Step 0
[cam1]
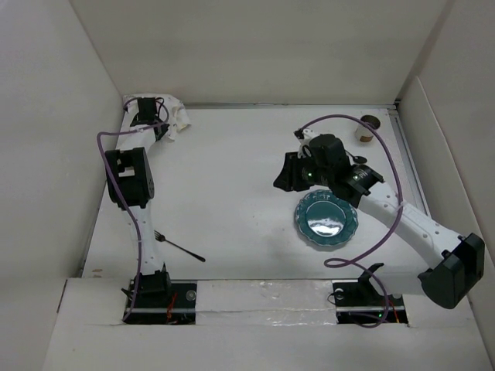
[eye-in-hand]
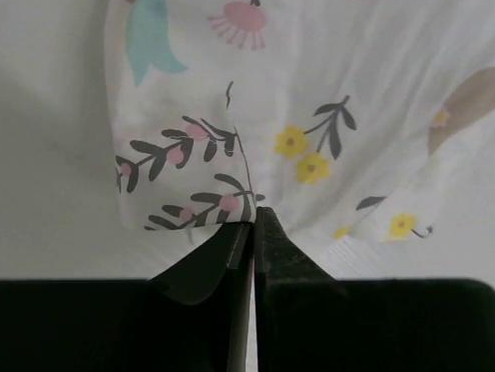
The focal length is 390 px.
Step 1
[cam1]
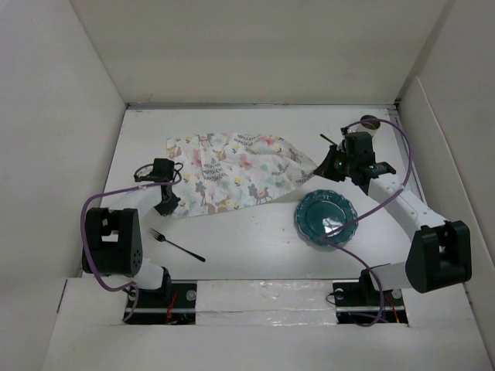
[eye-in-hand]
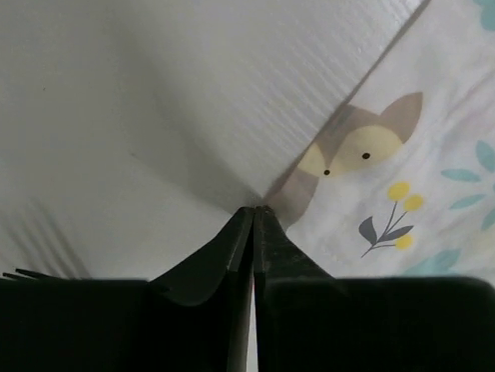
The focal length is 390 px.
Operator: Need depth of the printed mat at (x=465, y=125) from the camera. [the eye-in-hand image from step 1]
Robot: About 128 millimetres
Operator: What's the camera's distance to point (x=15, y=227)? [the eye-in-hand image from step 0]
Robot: About 153 millimetres
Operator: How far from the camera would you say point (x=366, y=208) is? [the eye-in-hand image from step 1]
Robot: About 146 millimetres
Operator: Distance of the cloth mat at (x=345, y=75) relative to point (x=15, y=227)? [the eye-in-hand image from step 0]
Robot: About 140 millimetres
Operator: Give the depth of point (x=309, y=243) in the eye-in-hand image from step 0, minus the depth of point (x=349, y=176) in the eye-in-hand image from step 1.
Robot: 36 millimetres
